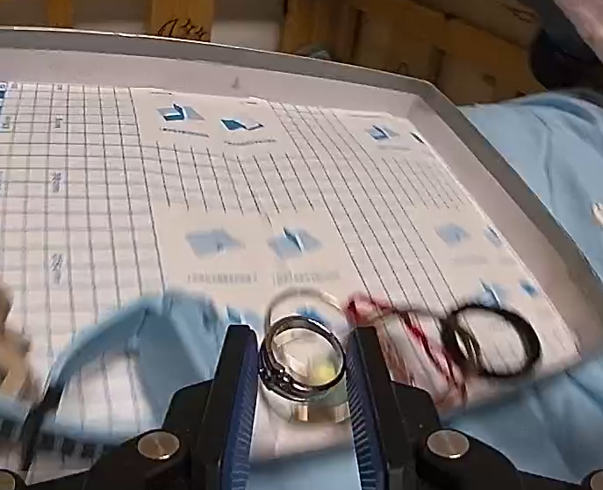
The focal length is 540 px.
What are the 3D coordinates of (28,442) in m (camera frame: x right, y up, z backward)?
(-0.073, -0.054, -0.125)

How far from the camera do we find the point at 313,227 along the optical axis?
11.00 inches

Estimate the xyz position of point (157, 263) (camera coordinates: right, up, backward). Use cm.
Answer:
(-6.2, -0.9, -22.8)

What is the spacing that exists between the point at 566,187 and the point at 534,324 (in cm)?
12.8

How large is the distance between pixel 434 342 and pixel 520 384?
0.047 m

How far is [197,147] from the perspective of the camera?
11.56 inches

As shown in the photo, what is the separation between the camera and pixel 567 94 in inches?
18.81

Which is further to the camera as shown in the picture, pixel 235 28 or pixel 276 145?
pixel 235 28

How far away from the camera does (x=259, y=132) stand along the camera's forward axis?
328mm

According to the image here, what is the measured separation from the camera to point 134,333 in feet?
0.543

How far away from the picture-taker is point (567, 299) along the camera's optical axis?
0.293 m

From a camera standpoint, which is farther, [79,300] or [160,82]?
[160,82]

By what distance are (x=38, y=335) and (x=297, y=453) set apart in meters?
0.105

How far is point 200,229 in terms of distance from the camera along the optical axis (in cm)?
25.0

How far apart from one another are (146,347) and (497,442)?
0.154 m

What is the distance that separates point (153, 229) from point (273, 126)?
5.08 inches

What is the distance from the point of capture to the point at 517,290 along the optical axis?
0.297m

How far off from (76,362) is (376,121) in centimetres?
29.9

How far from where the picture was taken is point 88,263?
0.214m

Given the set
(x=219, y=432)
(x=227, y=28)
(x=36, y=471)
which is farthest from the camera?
(x=227, y=28)

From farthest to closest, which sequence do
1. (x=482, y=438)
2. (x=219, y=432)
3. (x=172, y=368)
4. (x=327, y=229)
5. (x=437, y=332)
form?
(x=327, y=229) → (x=437, y=332) → (x=482, y=438) → (x=172, y=368) → (x=219, y=432)

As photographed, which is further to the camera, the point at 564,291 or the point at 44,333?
the point at 564,291

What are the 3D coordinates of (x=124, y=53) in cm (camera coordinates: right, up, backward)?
(-11.0, 11.7, -30.6)
